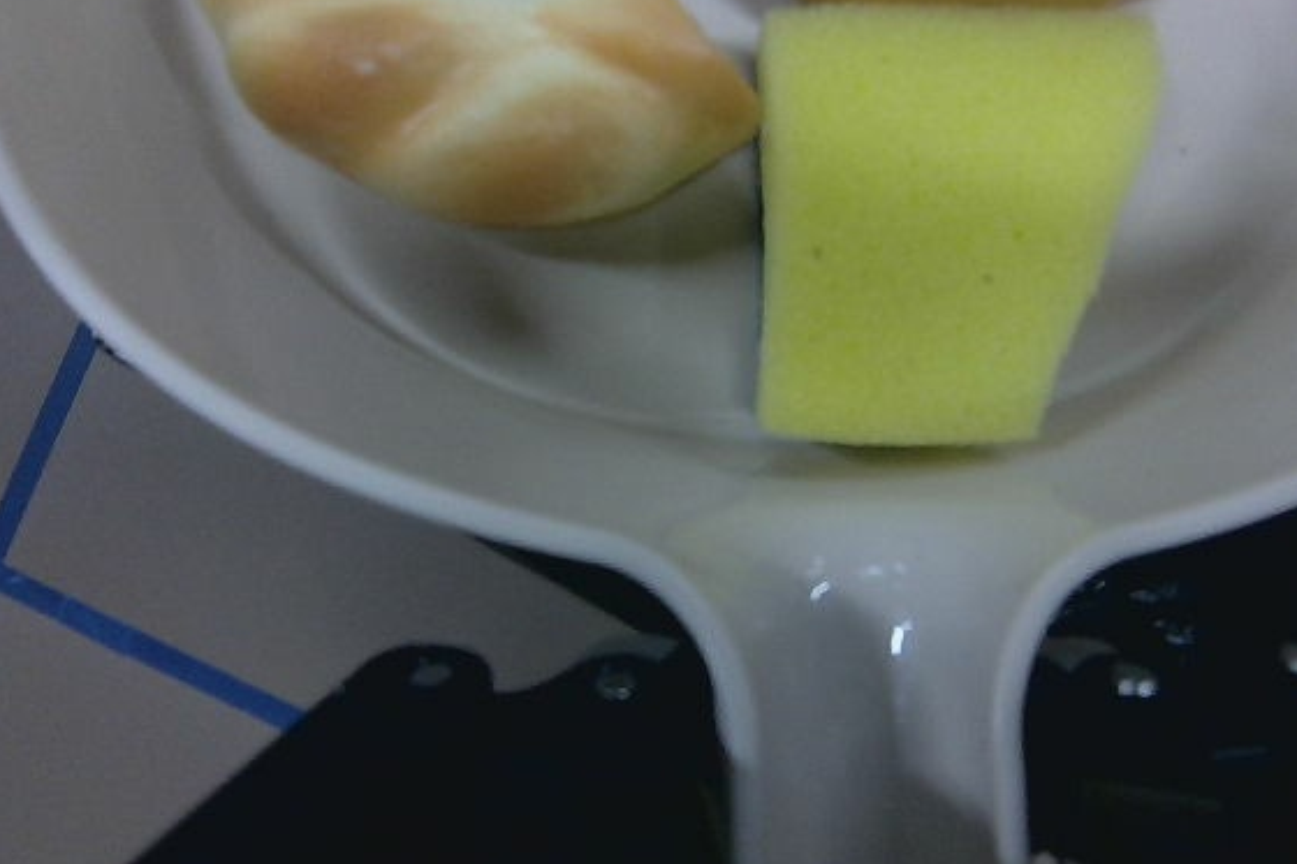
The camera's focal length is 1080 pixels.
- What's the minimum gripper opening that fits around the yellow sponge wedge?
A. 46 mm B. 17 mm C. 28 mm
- A. 46 mm
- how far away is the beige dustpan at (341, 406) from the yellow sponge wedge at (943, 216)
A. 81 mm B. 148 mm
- A. 81 mm
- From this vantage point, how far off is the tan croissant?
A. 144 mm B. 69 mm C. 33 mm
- A. 144 mm
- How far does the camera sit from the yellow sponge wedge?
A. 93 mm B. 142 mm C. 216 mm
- B. 142 mm
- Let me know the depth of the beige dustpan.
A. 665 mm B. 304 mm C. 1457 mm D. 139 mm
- D. 139 mm
